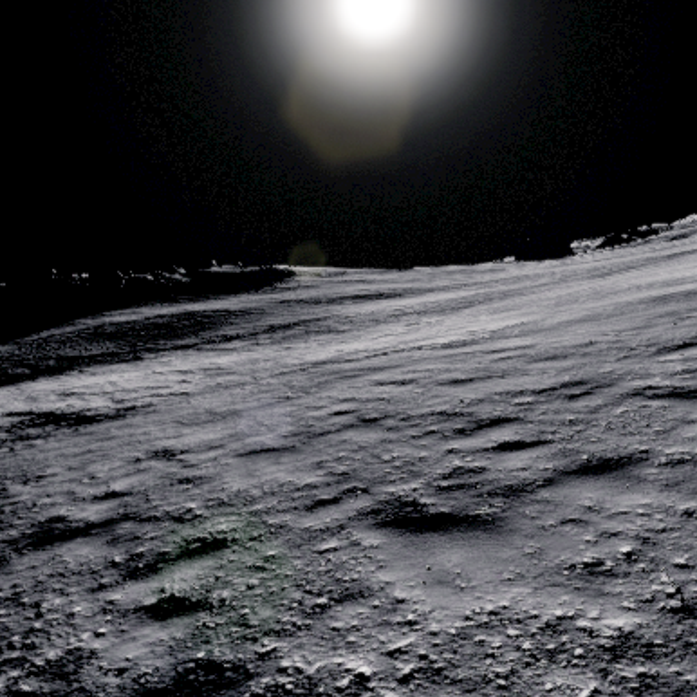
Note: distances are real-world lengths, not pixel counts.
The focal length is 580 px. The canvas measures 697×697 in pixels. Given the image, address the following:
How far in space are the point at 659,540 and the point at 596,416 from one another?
308cm

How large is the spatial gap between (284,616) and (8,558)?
4.63m

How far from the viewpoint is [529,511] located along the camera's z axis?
17.2ft

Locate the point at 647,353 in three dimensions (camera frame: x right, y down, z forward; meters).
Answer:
(4.84, 0.07, 10.08)

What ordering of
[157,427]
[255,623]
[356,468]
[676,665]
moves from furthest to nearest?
[157,427], [356,468], [255,623], [676,665]

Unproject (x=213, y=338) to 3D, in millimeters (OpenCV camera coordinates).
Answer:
(-9055, -635, 37621)

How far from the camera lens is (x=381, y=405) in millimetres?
10372

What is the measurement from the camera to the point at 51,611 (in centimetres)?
533

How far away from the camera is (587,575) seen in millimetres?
4170

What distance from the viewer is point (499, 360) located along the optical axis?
1243cm

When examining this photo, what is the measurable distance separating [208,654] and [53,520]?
502 centimetres

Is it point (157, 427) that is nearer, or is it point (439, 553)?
point (439, 553)

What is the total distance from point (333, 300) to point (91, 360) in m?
22.5

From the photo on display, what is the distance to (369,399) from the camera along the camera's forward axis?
36.3 feet

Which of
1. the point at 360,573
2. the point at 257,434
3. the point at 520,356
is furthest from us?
the point at 520,356

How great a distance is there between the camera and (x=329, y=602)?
4.46 metres

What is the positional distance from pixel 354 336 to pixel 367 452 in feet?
63.1

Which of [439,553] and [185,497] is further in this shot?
[185,497]

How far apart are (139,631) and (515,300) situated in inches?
1029

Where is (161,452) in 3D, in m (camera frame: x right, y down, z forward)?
(-3.51, 1.94, 10.49)

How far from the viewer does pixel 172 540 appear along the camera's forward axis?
630 centimetres

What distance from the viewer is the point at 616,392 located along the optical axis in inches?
321
